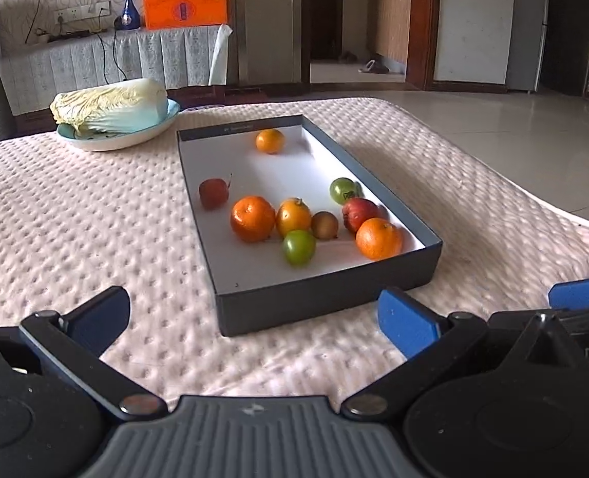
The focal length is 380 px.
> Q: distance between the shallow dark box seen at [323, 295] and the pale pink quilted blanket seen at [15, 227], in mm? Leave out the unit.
341
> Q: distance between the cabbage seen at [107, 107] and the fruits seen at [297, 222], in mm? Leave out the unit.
373
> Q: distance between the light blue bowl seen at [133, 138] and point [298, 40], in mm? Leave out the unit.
1950
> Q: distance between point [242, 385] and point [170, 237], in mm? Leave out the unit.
177
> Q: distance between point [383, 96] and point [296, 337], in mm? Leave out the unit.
2479
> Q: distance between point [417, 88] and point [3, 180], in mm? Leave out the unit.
2781
